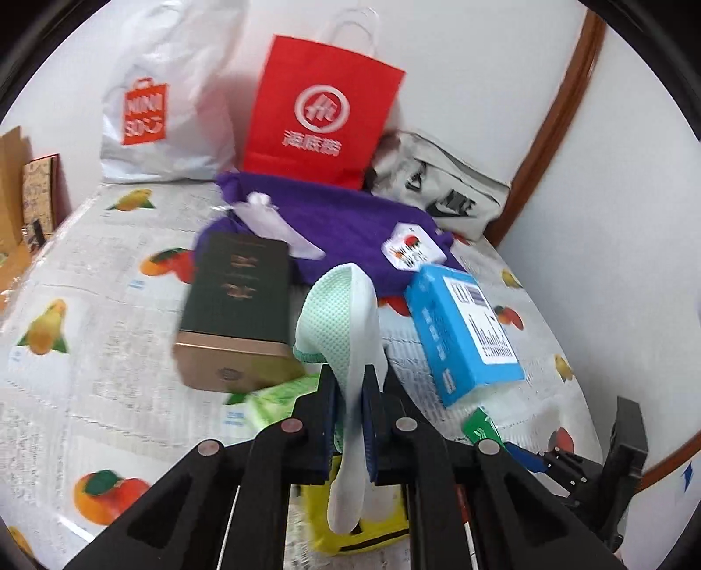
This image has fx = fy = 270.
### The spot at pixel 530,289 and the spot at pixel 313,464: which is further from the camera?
the spot at pixel 530,289

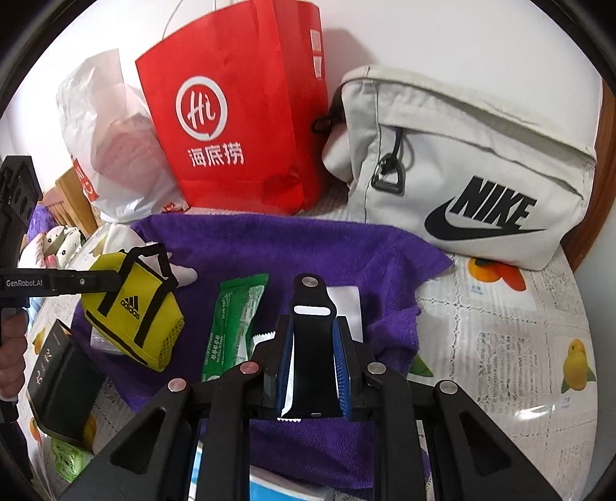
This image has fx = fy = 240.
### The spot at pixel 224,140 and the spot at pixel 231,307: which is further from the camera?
the spot at pixel 224,140

